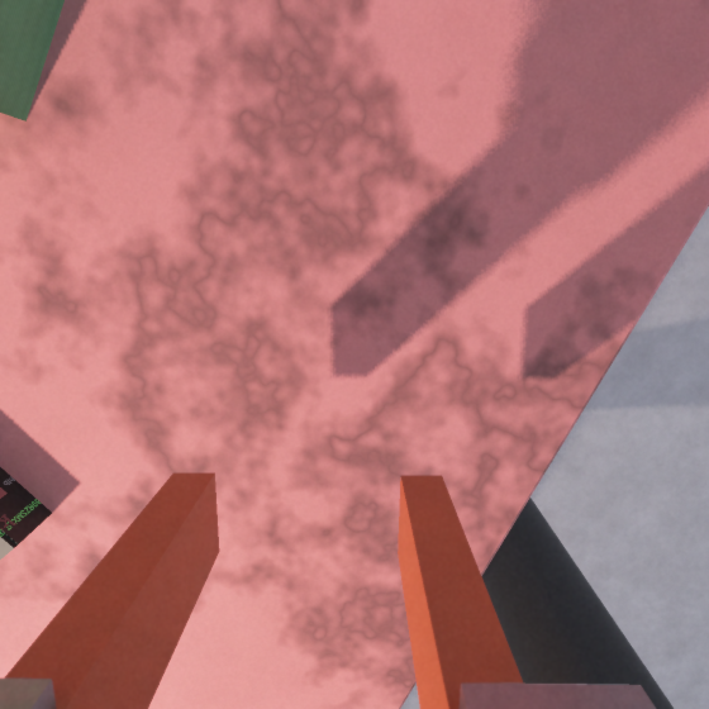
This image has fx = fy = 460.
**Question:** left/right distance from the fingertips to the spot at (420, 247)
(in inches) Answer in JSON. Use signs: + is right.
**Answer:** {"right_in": 1.2}

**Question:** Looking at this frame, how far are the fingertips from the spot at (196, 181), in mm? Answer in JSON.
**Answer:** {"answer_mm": 92}

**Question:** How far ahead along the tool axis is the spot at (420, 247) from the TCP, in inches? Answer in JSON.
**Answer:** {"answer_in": 1.5}

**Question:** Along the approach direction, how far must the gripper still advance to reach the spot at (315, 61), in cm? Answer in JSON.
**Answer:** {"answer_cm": 3.5}

